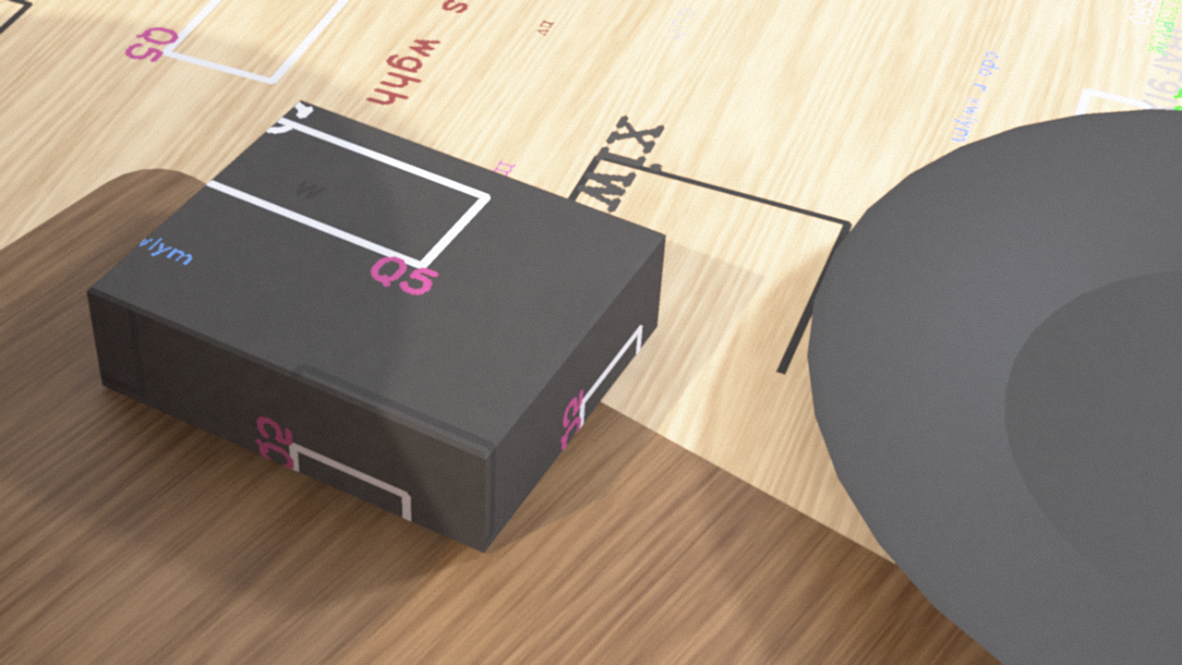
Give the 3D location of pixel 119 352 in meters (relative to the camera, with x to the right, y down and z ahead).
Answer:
(-0.092, 0.004, 0.385)

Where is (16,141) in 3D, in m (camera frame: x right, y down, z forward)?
(-0.132, -0.044, 0.454)

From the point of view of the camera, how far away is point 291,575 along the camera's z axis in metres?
0.362

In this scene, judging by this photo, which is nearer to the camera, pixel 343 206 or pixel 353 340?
pixel 353 340

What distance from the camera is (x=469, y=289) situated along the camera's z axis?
1.254 feet

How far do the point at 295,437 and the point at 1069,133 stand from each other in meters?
0.191

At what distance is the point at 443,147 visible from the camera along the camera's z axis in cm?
46.0

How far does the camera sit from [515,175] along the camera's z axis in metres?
0.454

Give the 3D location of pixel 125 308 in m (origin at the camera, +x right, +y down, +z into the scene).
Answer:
(-0.089, -0.004, 0.375)

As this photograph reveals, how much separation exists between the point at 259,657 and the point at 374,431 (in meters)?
0.045

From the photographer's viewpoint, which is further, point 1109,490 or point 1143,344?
point 1143,344

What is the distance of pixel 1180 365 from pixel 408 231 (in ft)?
0.531

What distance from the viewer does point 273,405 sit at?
37.1 cm

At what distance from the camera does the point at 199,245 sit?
1.274 ft

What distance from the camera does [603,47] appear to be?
0.494m

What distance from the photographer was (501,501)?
366 millimetres

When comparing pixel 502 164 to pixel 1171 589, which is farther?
pixel 502 164

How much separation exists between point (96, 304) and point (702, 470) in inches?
4.78

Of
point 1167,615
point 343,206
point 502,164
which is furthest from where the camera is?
point 502,164

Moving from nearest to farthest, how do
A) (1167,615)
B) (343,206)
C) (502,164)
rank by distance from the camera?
(1167,615) < (343,206) < (502,164)

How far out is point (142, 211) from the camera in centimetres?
43.7
